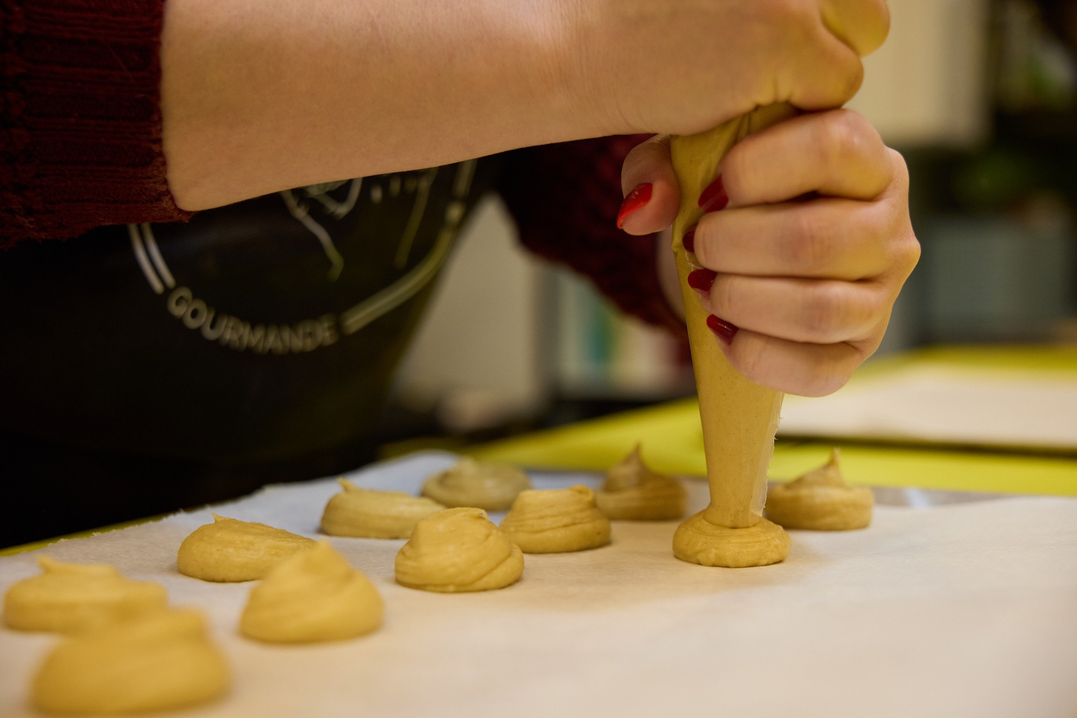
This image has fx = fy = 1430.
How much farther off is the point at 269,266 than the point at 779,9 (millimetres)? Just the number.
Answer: 187
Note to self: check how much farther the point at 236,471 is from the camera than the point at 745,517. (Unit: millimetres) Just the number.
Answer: 162
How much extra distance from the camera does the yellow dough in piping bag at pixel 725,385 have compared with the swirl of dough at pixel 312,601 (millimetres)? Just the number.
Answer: 72
